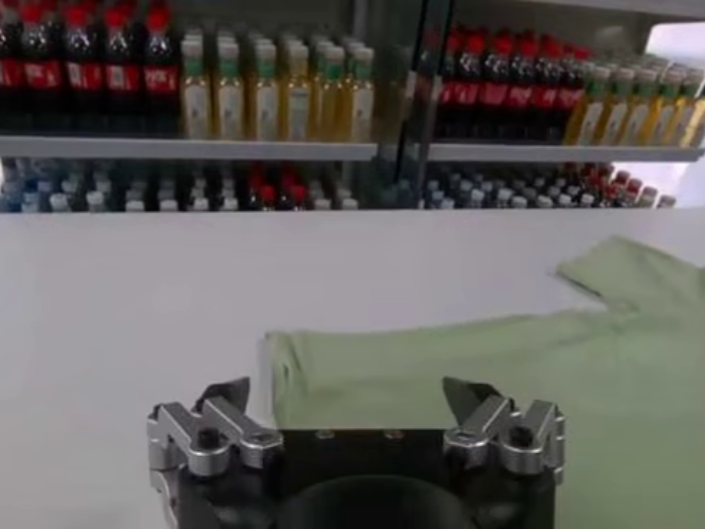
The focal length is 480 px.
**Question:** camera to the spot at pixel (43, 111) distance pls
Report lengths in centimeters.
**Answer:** Depth: 90.6 centimeters.

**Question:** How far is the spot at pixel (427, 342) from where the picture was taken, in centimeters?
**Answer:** Approximately 39.1 centimeters.

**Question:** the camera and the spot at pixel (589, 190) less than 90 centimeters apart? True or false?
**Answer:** False

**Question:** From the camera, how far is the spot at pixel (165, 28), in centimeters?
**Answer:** It's 93.2 centimeters away.

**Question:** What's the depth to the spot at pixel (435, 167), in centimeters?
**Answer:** It's roughly 141.5 centimeters from the lens.

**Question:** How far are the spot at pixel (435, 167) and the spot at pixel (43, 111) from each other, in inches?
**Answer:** ~39.3 inches

